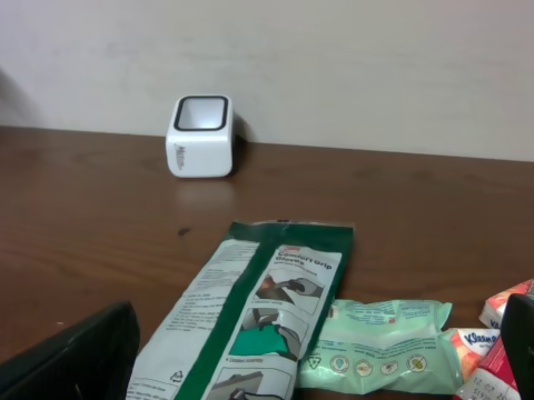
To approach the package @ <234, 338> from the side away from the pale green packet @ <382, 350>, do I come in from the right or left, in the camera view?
left
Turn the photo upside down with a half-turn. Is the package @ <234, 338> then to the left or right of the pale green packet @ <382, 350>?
right
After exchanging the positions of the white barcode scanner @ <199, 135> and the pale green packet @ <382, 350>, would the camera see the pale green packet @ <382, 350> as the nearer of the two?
no
